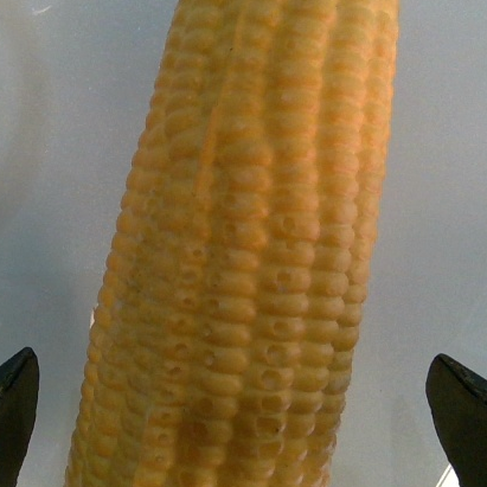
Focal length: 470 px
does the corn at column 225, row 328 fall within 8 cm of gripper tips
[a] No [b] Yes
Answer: [b] Yes
